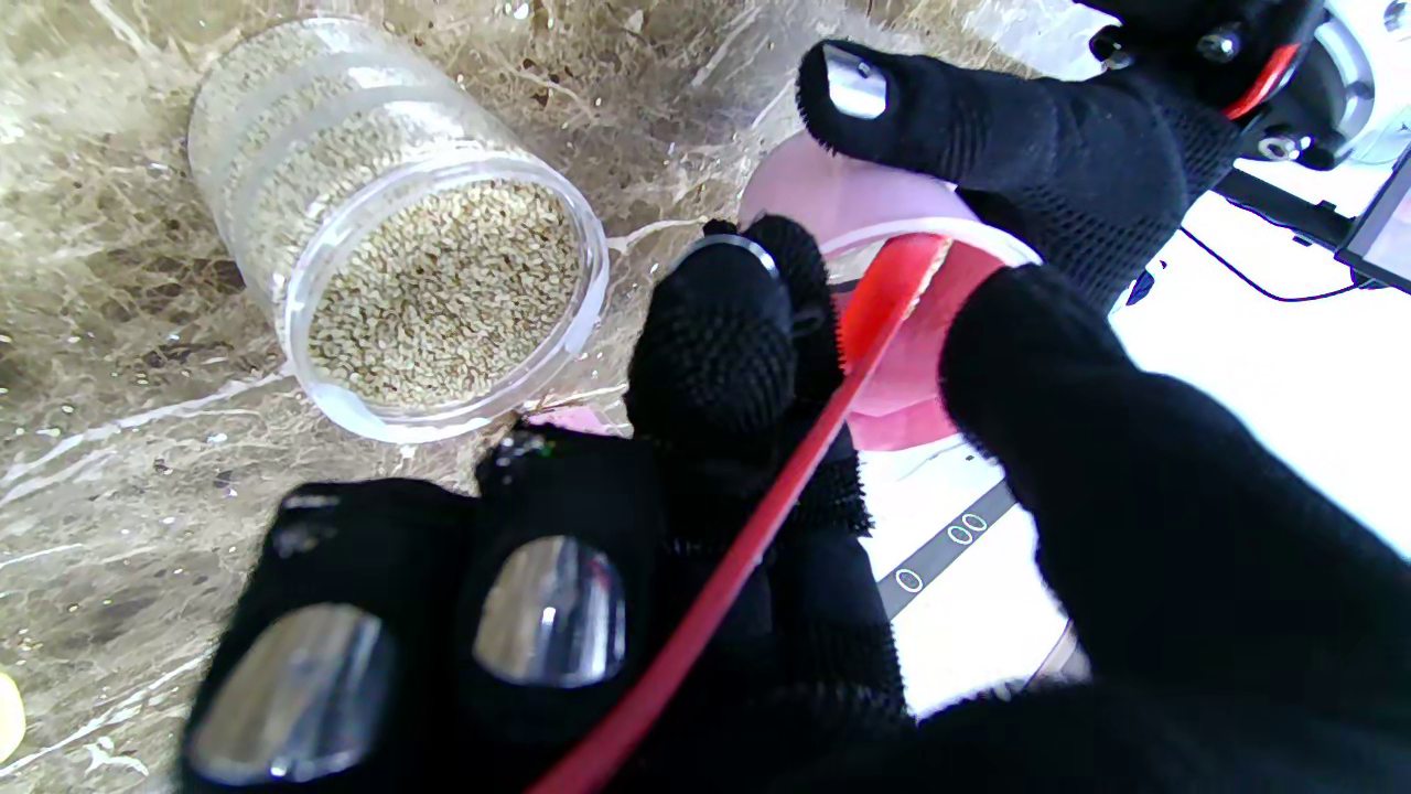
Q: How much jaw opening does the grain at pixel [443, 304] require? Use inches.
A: roughly 2.8 in
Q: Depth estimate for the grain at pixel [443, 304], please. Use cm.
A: roughly 15.3 cm
